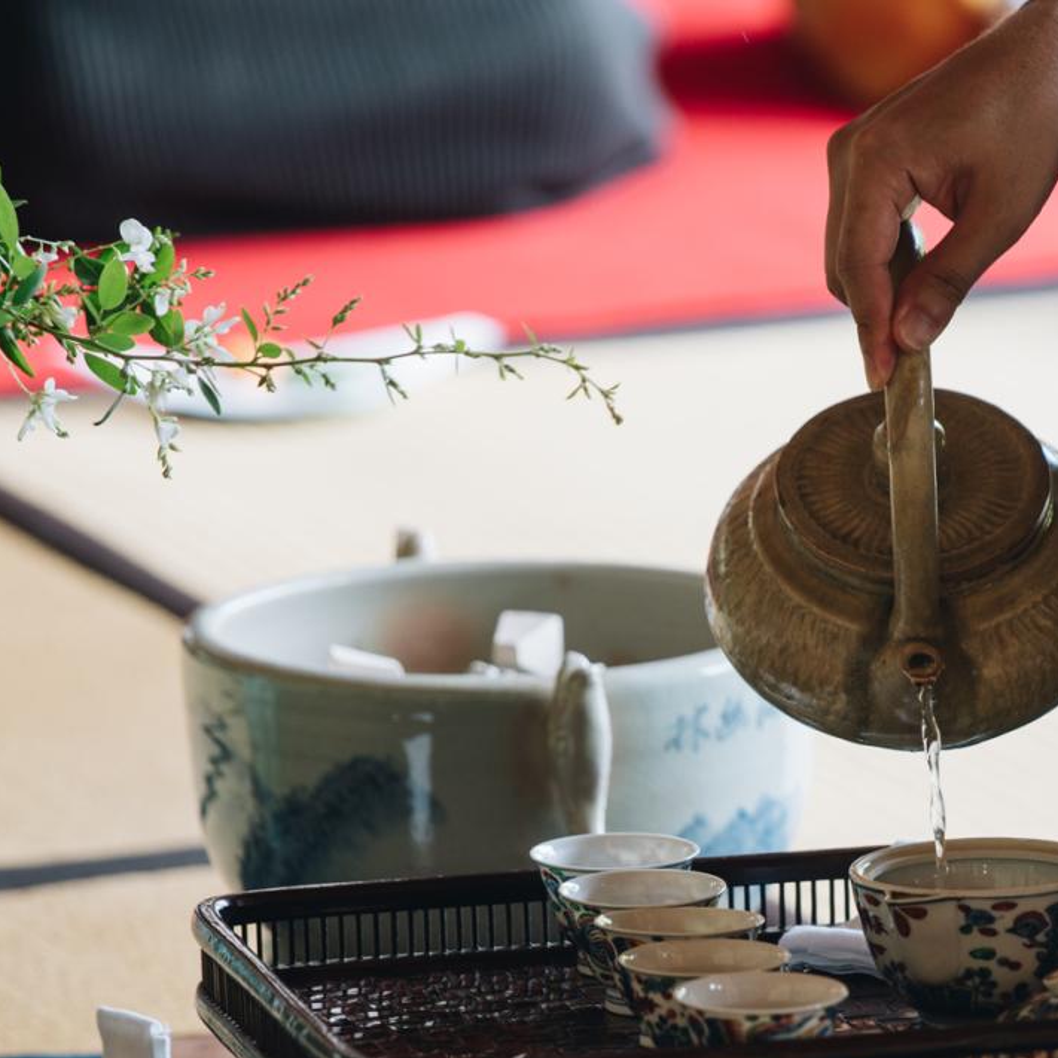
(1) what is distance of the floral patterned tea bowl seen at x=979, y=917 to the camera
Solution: Roughly 66.4 in.
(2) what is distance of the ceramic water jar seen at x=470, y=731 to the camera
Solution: Roughly 81.2 in.
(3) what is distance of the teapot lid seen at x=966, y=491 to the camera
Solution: Roughly 72.2 in.
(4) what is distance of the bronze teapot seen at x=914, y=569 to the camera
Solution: Roughly 71.1 in.
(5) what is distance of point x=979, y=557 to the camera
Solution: Roughly 71.9 in.
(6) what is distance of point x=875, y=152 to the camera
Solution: Roughly 69.7 in.
